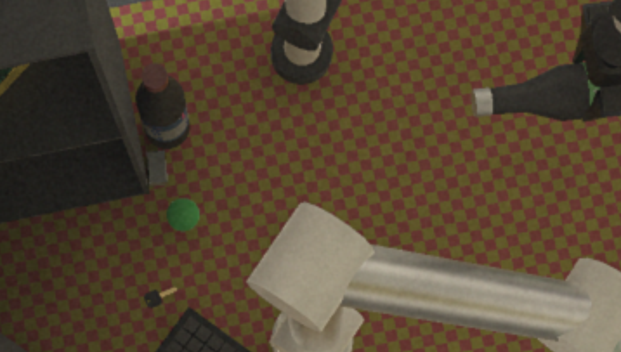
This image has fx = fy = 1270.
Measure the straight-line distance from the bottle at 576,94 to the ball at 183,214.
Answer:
Around 0.53m.
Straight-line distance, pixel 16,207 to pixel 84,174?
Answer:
About 0.10m.
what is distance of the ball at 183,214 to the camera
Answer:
Its depth is about 1.62m.
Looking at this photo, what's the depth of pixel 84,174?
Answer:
Pixel 84,174 sits about 1.66m away.
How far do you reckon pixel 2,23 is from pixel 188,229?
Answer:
I get 0.60m.
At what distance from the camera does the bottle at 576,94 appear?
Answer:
The depth is 1.36m.
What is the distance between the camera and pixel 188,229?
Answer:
Maybe 1.64m.
